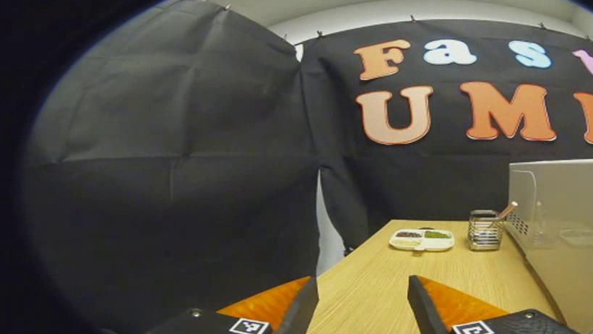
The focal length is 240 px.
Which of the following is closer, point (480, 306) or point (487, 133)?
point (480, 306)

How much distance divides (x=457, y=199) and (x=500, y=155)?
10.72 inches

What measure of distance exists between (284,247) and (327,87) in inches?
34.82

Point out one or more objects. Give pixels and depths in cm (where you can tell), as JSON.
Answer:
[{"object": "pale wooden counter", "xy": [373, 317], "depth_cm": 24.3}, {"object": "wire utensil holder", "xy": [485, 230]}, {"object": "swung-out white microwave door", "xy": [590, 237]}, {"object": "white divided dish", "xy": [422, 239], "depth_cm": 50.4}]

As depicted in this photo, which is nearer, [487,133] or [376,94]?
[487,133]

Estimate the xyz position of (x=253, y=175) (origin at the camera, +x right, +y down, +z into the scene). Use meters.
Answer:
(-0.157, 0.030, 0.818)

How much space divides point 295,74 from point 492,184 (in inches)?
43.88

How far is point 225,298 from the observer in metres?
0.65

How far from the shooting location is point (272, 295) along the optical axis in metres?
0.11

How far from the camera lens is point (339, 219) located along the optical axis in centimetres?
108.3

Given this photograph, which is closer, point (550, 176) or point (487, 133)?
point (550, 176)

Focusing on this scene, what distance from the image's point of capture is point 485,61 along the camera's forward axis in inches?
24.89

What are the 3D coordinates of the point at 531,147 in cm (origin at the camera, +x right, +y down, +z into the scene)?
(84.4, -12.4, 52.1)

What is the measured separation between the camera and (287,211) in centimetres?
94.8

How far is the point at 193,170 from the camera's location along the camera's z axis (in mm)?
655

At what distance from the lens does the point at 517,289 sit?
18.3cm

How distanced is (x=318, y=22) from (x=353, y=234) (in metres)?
1.49

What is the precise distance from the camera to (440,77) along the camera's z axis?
0.76m
